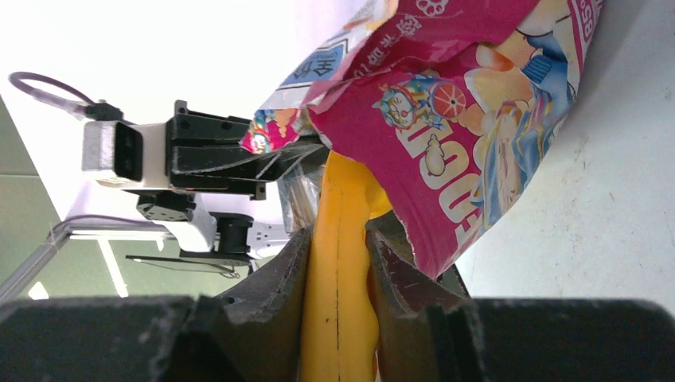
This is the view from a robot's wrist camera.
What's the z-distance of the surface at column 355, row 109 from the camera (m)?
About 0.173 meters from the camera.

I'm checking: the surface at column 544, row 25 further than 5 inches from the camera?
Yes.

